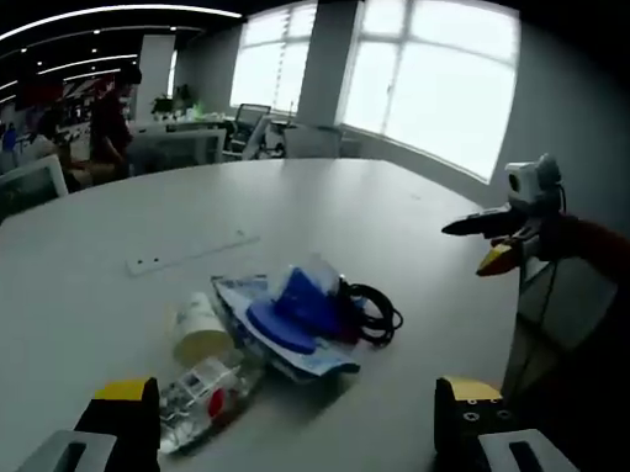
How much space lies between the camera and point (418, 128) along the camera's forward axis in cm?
231.6

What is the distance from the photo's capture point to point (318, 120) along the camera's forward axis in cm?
306.8

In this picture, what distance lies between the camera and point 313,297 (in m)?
0.381

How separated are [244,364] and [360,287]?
0.732ft

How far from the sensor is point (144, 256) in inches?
16.82

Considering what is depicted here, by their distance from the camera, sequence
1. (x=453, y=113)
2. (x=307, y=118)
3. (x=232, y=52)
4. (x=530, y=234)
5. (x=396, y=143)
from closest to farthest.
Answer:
(x=530, y=234), (x=453, y=113), (x=396, y=143), (x=307, y=118), (x=232, y=52)

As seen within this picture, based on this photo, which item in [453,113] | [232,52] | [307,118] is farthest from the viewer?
[232,52]

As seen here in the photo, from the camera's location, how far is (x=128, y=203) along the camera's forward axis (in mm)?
595

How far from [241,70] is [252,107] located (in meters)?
1.616

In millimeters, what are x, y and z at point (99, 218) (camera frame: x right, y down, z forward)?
(-563, -60, 514)

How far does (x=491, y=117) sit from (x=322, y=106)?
6.445ft

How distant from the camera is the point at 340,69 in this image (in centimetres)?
262.6

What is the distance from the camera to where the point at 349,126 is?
2857 millimetres

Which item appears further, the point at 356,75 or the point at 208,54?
the point at 208,54

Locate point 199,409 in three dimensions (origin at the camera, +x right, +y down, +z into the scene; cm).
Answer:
(-11.2, 16.4, 19.2)

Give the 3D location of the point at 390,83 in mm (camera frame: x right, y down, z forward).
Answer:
(793, -1638, 2362)

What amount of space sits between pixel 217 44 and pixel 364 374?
5.669 meters

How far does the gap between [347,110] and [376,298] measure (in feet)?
9.669

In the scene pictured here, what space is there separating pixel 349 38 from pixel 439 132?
5.032 ft

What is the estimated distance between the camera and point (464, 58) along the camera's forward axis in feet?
5.618

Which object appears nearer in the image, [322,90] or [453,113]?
[453,113]

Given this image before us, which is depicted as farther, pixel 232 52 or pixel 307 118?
pixel 232 52

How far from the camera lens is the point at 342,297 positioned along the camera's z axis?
390 mm
